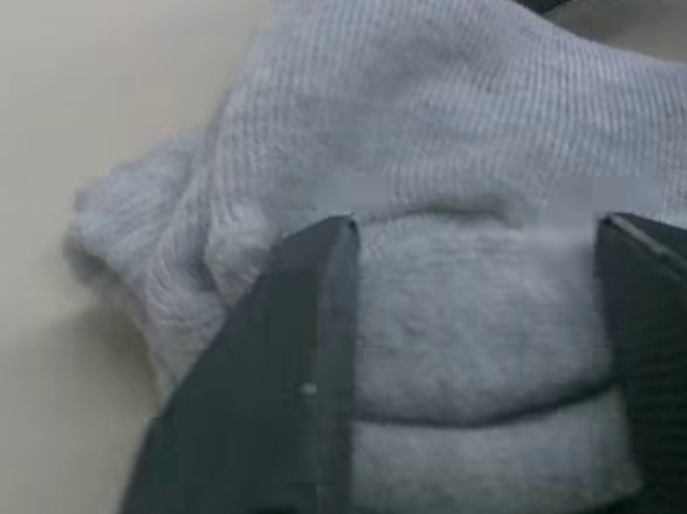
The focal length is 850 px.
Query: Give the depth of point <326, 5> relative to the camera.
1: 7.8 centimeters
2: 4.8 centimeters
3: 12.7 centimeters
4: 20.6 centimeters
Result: 3
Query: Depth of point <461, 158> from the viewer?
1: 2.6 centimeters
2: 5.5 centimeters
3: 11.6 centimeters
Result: 3
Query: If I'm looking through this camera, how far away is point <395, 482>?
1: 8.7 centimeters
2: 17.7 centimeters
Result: 1
